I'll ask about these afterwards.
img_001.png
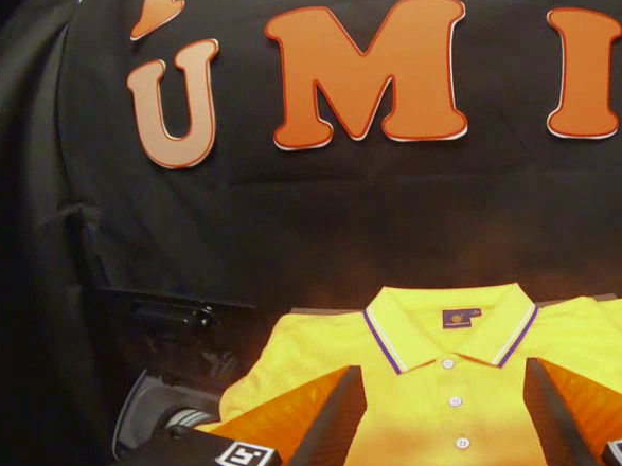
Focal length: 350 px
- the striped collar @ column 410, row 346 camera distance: 31 centimeters
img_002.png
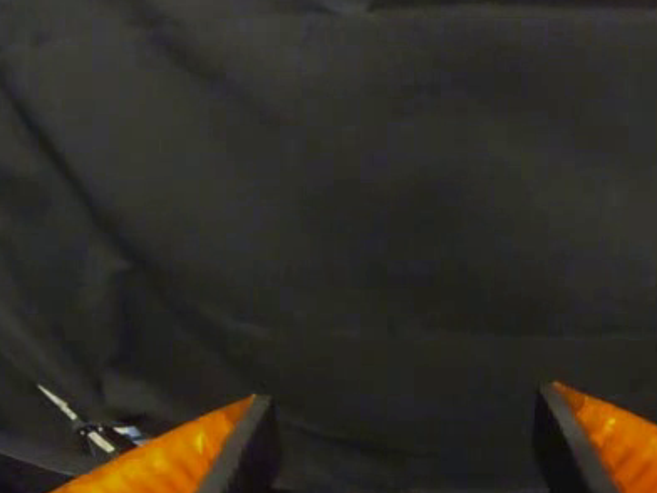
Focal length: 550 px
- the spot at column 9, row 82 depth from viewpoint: 48 centimeters
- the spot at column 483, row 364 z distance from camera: 60 centimeters
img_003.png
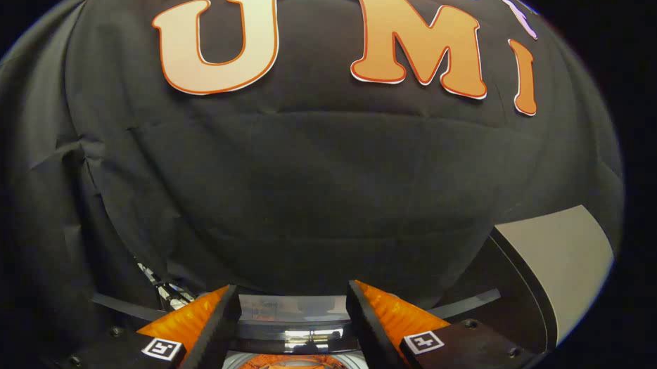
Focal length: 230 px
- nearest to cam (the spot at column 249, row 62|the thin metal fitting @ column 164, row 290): The spot at column 249, row 62
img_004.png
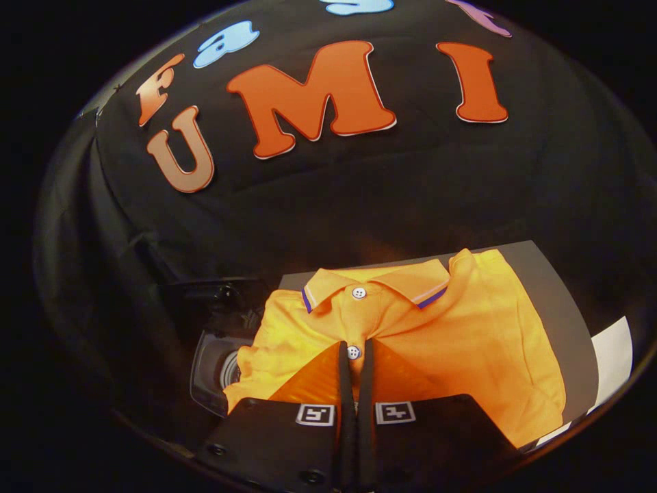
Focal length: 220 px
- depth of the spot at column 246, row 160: 56 centimeters
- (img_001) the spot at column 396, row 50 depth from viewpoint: 55 centimeters
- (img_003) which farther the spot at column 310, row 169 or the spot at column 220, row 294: The spot at column 310, row 169
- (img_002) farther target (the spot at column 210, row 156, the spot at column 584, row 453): The spot at column 210, row 156
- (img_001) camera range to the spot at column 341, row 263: 79 centimeters
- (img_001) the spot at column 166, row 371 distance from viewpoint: 71 centimeters
